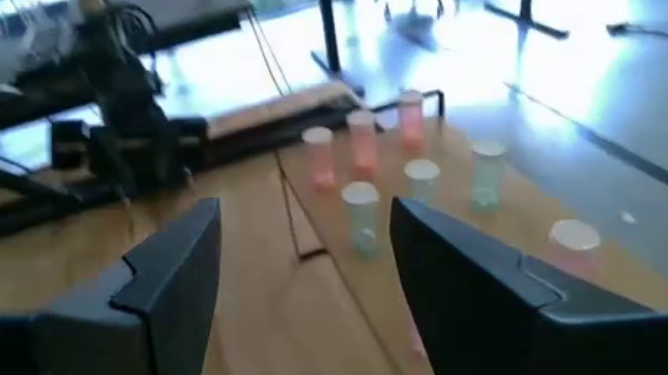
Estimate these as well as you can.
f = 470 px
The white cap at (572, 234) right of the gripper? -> yes
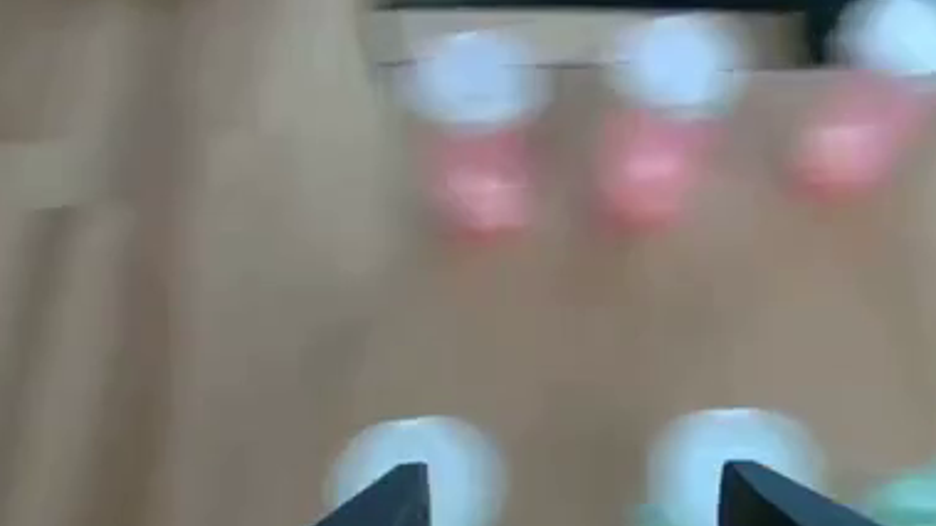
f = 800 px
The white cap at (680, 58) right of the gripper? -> yes
